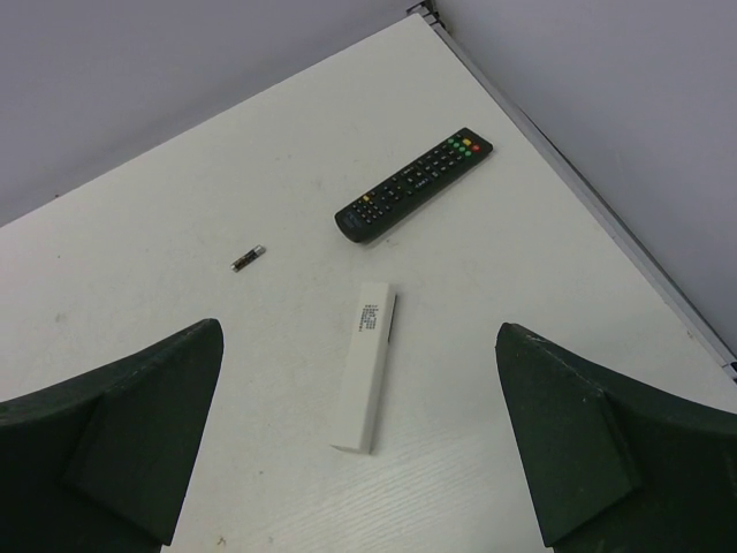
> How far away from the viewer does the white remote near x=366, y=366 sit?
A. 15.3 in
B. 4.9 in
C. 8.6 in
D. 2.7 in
A. 15.3 in
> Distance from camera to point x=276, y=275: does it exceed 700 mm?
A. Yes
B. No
B. No
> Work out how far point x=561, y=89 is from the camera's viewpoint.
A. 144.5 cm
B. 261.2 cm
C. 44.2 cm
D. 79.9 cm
C. 44.2 cm
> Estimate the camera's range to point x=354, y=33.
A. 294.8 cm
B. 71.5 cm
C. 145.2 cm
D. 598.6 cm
B. 71.5 cm
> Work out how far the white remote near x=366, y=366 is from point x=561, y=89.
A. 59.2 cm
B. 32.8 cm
B. 32.8 cm
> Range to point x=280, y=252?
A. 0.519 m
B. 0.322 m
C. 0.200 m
A. 0.519 m
